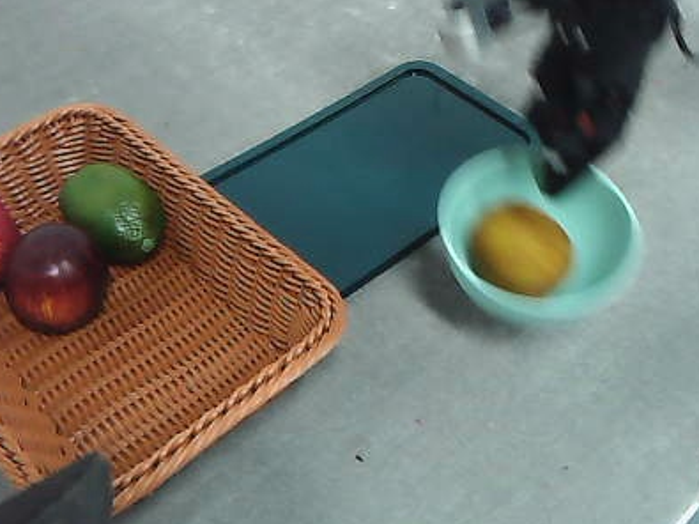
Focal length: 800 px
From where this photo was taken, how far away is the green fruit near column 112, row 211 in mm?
537 millimetres
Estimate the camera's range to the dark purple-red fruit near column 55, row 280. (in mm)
499 millimetres
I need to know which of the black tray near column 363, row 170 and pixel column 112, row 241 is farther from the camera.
the black tray near column 363, row 170
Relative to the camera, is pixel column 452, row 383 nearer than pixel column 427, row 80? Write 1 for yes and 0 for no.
1
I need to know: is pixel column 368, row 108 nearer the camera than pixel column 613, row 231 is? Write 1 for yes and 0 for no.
0
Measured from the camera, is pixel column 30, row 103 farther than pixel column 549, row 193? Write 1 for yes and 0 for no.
1
